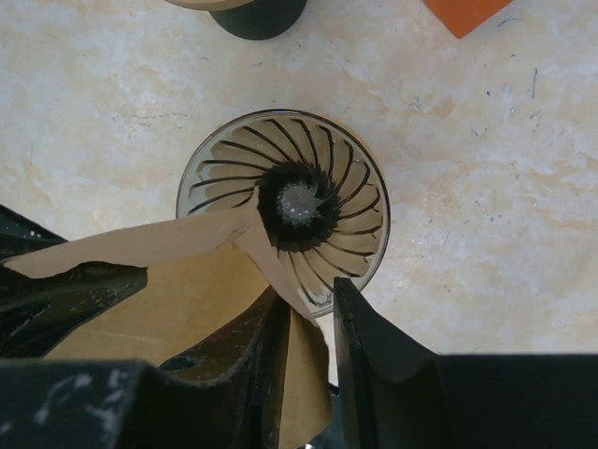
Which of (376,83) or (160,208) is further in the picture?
(160,208)

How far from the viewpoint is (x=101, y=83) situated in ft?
1.21

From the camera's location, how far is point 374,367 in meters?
0.07

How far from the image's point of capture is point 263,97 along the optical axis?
35.6 centimetres

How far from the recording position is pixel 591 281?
353 millimetres

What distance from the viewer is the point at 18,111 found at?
0.38 meters

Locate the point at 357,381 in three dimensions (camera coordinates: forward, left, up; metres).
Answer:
(0.078, -0.011, -0.030)

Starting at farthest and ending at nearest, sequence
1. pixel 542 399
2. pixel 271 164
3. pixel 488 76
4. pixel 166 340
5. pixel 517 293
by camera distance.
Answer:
pixel 517 293 → pixel 488 76 → pixel 271 164 → pixel 166 340 → pixel 542 399

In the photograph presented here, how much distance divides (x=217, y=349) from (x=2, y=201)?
419 mm

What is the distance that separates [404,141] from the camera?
13.77 inches

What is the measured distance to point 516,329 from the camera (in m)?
0.37

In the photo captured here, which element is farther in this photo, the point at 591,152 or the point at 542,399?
the point at 591,152

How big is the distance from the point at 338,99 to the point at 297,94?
0.04 m

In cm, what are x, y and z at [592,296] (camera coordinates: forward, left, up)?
(35.6, -27.3, -6.7)

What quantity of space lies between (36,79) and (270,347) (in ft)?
1.29

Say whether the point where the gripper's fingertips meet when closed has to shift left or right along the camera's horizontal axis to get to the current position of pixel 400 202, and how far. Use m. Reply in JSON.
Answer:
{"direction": "right", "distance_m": 0.086}

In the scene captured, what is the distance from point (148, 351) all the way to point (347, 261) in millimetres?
115

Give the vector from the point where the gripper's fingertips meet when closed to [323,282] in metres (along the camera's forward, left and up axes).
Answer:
(0.093, -0.010, -0.013)

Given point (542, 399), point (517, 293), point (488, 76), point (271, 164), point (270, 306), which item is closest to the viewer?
point (542, 399)

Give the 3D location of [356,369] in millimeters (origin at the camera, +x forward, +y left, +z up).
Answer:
(80, -11, -29)

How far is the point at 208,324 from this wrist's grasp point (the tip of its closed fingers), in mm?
49

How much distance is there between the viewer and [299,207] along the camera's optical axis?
10.87 inches

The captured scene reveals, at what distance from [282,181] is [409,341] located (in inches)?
7.60

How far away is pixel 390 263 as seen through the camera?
37.2cm

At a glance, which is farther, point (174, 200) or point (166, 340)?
point (174, 200)

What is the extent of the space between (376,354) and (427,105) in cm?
30.9

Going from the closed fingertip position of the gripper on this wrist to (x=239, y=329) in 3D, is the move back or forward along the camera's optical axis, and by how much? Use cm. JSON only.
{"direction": "back", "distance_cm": 5.5}
